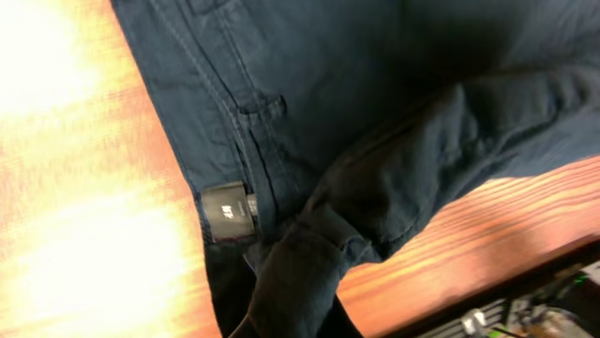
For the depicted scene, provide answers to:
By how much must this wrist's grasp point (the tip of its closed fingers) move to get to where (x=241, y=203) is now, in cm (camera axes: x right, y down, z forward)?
(-4.4, -0.9, 13.5)

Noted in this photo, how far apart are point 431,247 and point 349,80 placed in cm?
21.6

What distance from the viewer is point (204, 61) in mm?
188

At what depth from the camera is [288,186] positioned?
23.3cm

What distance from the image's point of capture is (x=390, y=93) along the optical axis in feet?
0.78

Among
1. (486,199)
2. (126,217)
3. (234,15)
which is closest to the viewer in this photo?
(234,15)

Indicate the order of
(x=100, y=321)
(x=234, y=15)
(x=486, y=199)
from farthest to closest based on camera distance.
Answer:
(x=486, y=199) → (x=100, y=321) → (x=234, y=15)

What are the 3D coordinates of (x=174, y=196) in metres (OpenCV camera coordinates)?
(-0.090, 0.019, 0.217)

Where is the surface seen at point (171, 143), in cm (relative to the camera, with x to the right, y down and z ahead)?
(-8.6, -1.8, 20.1)

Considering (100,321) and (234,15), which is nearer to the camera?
(234,15)

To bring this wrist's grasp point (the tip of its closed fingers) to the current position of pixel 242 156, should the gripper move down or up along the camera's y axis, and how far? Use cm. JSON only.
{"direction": "up", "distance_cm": 4.3}

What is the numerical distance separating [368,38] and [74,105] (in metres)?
0.19

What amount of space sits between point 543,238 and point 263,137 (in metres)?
0.41

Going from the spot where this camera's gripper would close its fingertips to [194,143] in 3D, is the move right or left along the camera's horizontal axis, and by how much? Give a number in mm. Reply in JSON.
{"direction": "left", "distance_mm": 71}

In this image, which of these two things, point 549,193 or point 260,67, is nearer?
point 260,67

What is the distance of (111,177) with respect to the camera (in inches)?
7.79

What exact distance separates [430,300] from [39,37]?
44.0 cm

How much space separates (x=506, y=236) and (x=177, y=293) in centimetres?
37.5

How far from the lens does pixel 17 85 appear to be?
0.535 feet

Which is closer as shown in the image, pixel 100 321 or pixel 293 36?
pixel 293 36

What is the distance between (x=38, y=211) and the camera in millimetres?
193

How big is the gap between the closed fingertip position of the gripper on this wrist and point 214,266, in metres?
0.17

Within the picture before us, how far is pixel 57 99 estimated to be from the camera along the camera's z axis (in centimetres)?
17.1

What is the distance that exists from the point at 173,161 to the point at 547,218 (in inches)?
17.26

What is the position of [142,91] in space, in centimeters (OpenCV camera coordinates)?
(-9.5, -4.7, 18.3)

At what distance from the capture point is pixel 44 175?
0.608ft

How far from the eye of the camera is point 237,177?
0.733 feet
